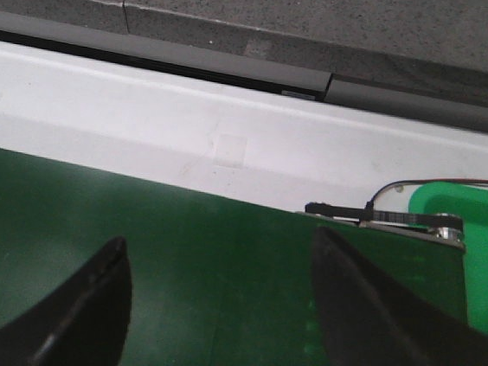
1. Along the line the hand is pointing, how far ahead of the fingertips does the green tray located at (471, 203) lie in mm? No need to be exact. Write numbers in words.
two hundred thirty millimetres
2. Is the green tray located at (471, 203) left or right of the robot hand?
right
